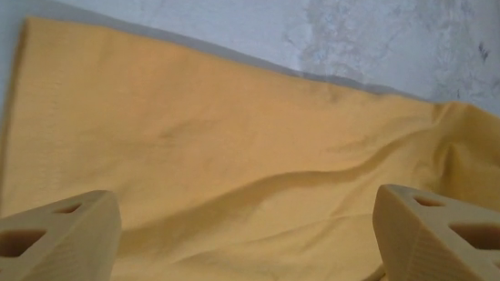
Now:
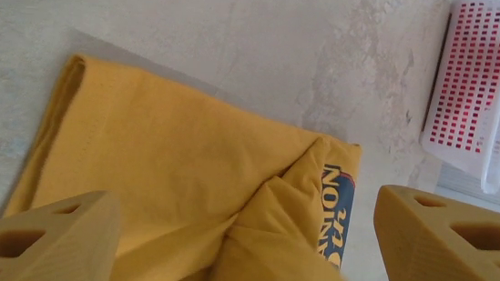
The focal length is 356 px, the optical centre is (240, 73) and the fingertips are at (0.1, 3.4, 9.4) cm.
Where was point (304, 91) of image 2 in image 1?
[295, 25]
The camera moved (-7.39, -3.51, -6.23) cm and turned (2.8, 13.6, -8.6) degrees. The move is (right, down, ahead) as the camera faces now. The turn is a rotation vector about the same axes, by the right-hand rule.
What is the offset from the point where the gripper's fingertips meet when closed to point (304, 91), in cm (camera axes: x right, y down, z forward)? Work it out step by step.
Match in image 1: (295, 25)
Lens distortion: small
With the camera's turn undone = (295, 25) rotated by (-2.8, -13.6, 8.6) degrees = (215, 45)
Disparity in x = 215 - 304 = -89 px
Pixels from centre = 215 - 240 = -25 px
Depth = (focal length * move right - pixels from centre * move ahead) / disparity = (356 * (-7.39) - (-25) * (-6.23)) / (-89) = (-2630.84 - 155.75) / (-89) = -2786.59 / (-89) = 31.3 cm
Right of the camera = (x - centre x) * depth / focal length = (304 - 240) * 31.3 / 356 = 5.6 cm
Down from the camera = (y - centre y) * depth / focal length = (91 - 73) * 31.3 / 356 = 1.6 cm
From the fingertips = (right, down, depth) - fingertips = (5.6, 1.6, 31.3) - (0.1, 3.4, 9.4) = (5.5, -1.8, 21.9) cm
Would the fingertips close on that exact spot? no
